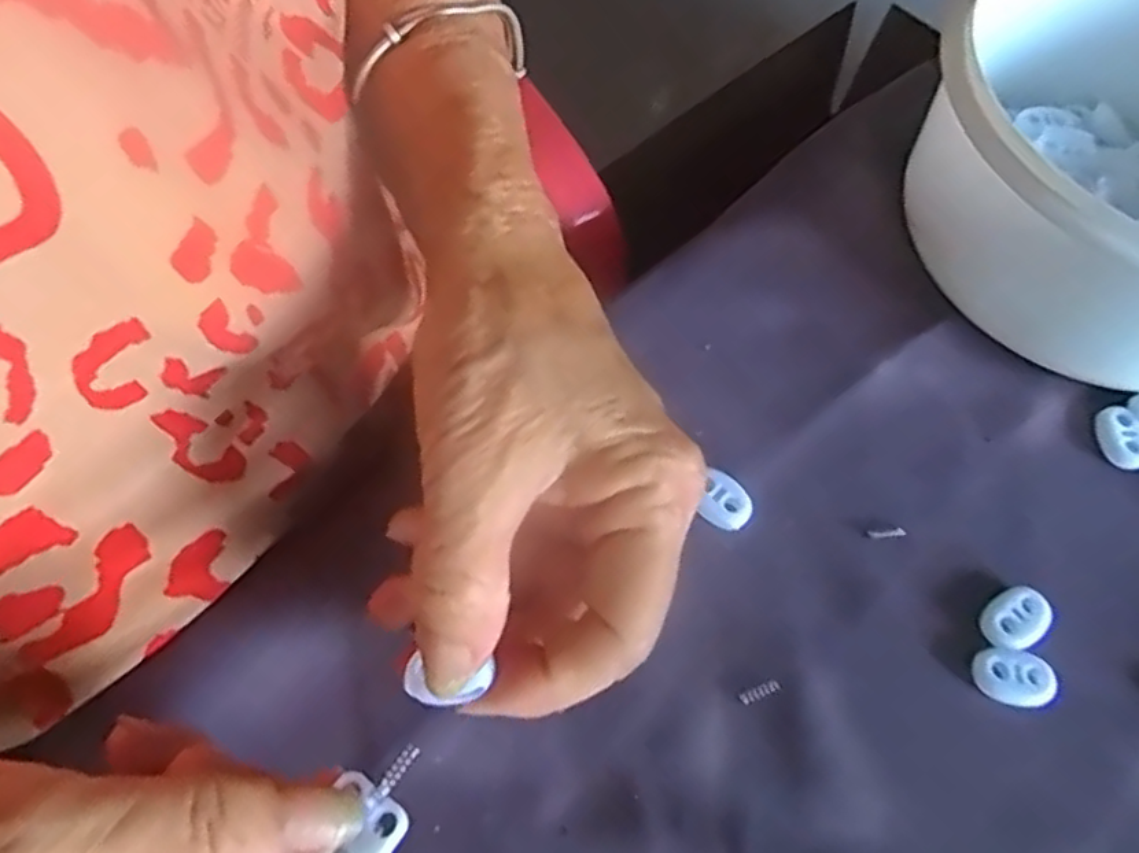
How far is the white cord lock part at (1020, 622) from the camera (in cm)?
25.6
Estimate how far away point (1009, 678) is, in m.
0.243
